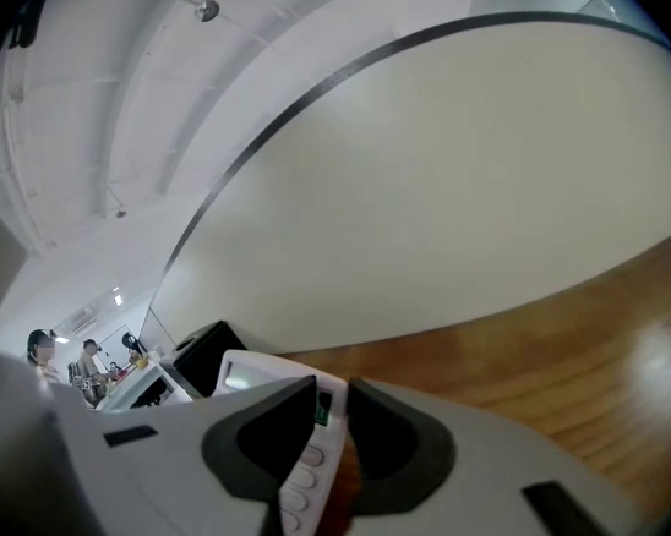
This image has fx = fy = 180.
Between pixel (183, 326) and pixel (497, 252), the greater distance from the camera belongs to pixel (183, 326).
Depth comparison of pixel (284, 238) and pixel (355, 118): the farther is pixel (284, 238).
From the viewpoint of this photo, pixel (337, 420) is 9 cm away.
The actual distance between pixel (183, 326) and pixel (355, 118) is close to 62 cm.
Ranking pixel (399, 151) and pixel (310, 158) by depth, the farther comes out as pixel (310, 158).
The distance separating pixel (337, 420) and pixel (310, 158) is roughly 20 cm.
